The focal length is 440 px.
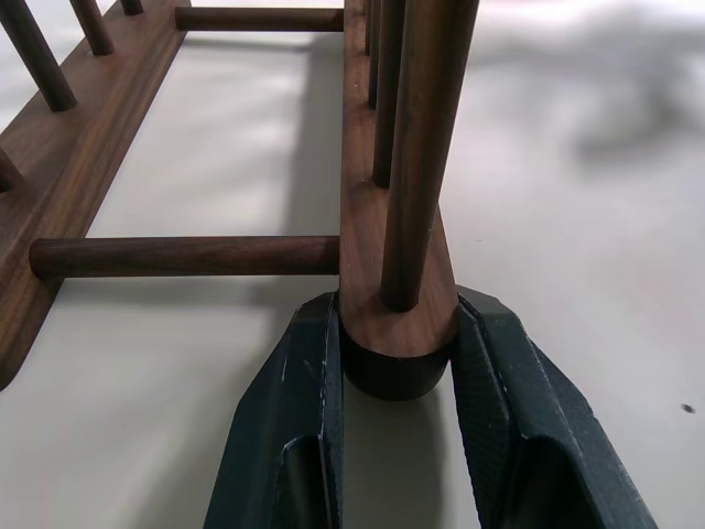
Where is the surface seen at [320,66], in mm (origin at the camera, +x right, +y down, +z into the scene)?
(-15, -90, 197)

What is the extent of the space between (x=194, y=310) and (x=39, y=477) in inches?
1.77

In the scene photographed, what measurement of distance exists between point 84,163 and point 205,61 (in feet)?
0.311

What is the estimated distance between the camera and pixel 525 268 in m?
0.122

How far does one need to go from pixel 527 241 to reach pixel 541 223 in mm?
11

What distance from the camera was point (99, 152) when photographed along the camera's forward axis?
5.35 inches

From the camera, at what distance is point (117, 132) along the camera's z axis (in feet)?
0.483

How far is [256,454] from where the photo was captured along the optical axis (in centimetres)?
5.7

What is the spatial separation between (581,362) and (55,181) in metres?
0.142

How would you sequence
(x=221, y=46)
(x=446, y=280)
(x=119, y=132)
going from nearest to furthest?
(x=446, y=280) → (x=119, y=132) → (x=221, y=46)

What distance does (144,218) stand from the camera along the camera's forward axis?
5.21 inches

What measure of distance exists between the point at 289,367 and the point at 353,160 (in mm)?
67

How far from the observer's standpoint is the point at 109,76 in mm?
153

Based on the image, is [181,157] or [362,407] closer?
[362,407]

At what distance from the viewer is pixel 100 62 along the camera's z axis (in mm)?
159

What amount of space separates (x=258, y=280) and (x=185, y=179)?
0.171 ft

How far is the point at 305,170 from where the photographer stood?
148 millimetres

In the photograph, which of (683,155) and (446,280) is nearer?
(446,280)

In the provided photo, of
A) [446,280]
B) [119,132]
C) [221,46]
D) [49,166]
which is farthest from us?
[221,46]

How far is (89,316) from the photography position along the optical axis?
0.108m

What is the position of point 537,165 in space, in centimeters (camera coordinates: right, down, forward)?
(6.5, -3.5, 15.3)

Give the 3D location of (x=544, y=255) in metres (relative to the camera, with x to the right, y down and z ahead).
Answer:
(0.055, -0.003, 0.126)
